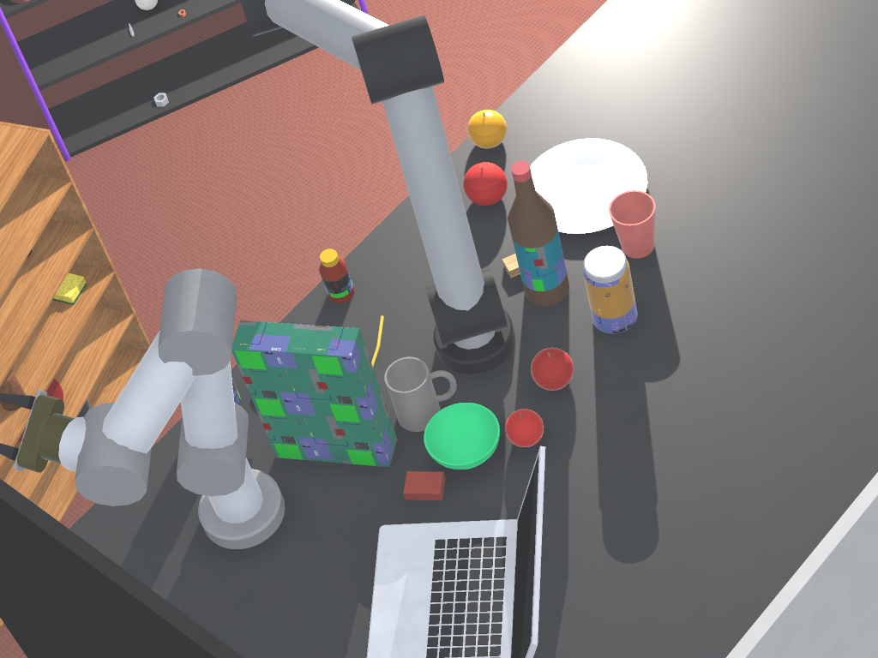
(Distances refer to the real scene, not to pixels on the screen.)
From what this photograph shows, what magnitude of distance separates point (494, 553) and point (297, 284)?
1.787 m

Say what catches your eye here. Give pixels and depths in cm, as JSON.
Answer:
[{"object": "block", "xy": [511, 266], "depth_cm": 347.7}, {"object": "laptop", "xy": [460, 585], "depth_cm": 311.1}]

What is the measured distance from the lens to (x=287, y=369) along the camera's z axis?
3125 millimetres

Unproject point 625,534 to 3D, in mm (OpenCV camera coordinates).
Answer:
(284, 312, 3130)

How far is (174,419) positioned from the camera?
182.44 inches

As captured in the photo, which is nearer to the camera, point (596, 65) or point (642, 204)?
point (642, 204)

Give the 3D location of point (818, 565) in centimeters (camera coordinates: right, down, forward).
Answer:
(48.8, 30.4, 264.9)

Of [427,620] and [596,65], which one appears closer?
[427,620]

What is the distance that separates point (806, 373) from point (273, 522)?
34.33 inches

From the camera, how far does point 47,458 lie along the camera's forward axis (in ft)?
9.837

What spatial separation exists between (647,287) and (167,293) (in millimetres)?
898

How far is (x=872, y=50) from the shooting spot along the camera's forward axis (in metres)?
3.660

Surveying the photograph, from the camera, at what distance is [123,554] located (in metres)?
3.275

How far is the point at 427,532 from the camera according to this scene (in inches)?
125.29

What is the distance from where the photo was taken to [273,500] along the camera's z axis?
127.71 inches

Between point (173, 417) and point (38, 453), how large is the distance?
5.372 feet

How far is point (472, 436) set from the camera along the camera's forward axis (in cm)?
329.0

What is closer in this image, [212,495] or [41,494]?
[212,495]
